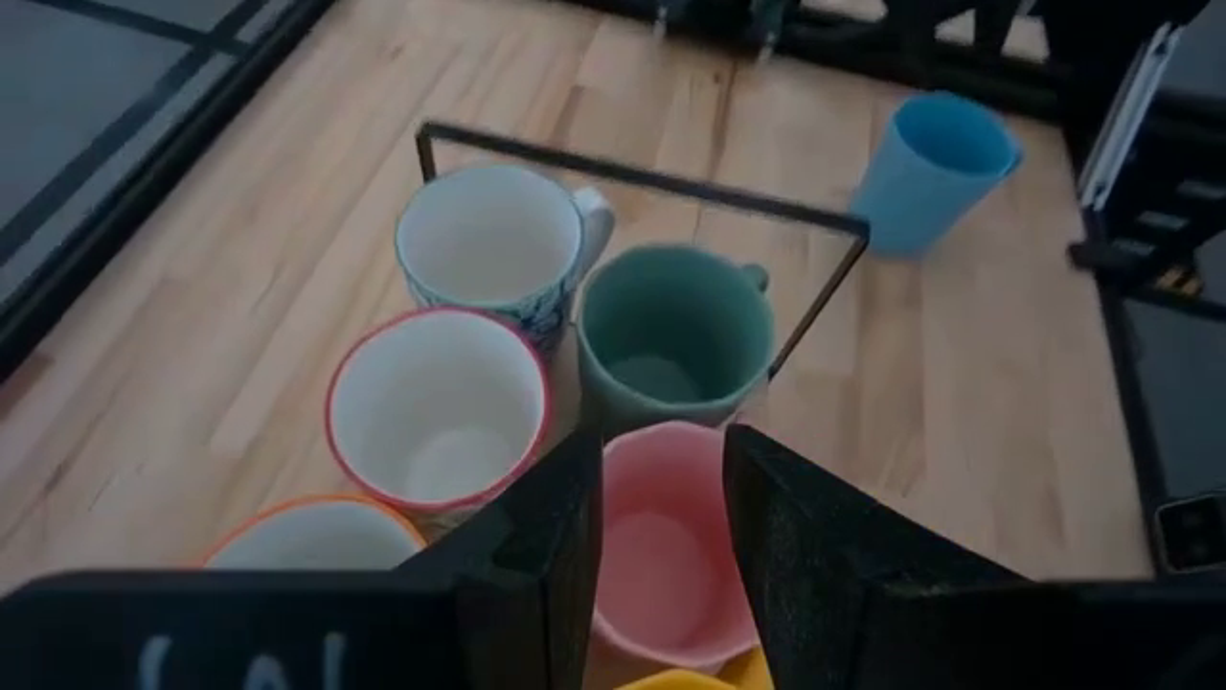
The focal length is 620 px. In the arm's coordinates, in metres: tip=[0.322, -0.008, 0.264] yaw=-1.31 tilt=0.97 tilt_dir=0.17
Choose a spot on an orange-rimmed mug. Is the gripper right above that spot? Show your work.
Orange-rimmed mug: pixel (320, 533)
Where the gripper would land: (579, 678)
Gap right in the picture ~ -0.101 m
Gap up in the picture ~ 0.025 m
Picture right, in the arm's axes = (cos(yaw), sin(yaw)) = (cos(-1.31), sin(-1.31)) = (0.258, -0.966)
Picture up, in the arm's axes = (-sin(yaw), cos(yaw)) = (0.966, 0.258)
Move = gap right * picture right + gap up * picture up = -0.101 * (0.258, -0.966) + 0.025 * (0.966, 0.258) = (-0.002, 0.104) m
New position = tip + move = (0.322, -0.008) + (-0.002, 0.104) = (0.320, 0.096) m
Distance to move = sqrt((-0.002)**2 + 0.104**2) = 0.104 m
Lined up (within 0.02 m)? 0.104 >= 0.02, so no
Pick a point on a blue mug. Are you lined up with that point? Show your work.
Blue mug: pixel (901, 194)
Where the gripper would land: (579, 678)
Gap right in the picture ~ 0.220 m
Gap up in the picture ~ 0.307 m
Picture right, in the arm's axes = (cos(yaw), sin(yaw)) = (cos(-1.31), sin(-1.31)) = (0.258, -0.966)
Picture up, in the arm's axes = (-sin(yaw), cos(yaw)) = (0.966, 0.258)
Move = gap right * picture right + gap up * picture up = 0.220 * (0.258, -0.966) + 0.307 * (0.966, 0.258) = (0.353, -0.133) m
New position = tip + move = (0.322, -0.008) + (0.353, -0.133) = (0.675, -0.141) m
Distance to move = sqrt(0.353**2 + (-0.133)**2) = 0.377 m
Lined up (within 0.02 m)? 0.377 >= 0.02, so no
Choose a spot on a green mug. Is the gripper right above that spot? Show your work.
Green mug: pixel (675, 328)
Where the gripper would land: (579, 678)
Gap right in the picture ~ 0.040 m
Gap up in the picture ~ 0.159 m
Picture right, in the arm's axes = (cos(yaw), sin(yaw)) = (cos(-1.31), sin(-1.31)) = (0.258, -0.966)
Picture up, in the arm's axes = (-sin(yaw), cos(yaw)) = (0.966, 0.258)
Move = gap right * picture right + gap up * picture up = 0.040 * (0.258, -0.966) + 0.159 * (0.966, 0.258) = (0.164, 0.002) m
New position = tip + move = (0.322, -0.008) + (0.164, 0.002) = (0.486, -0.006) m
Distance to move = sqrt(0.164**2 + 0.002**2) = 0.164 m
Lined up (within 0.02 m)? 0.164 >= 0.02, so no
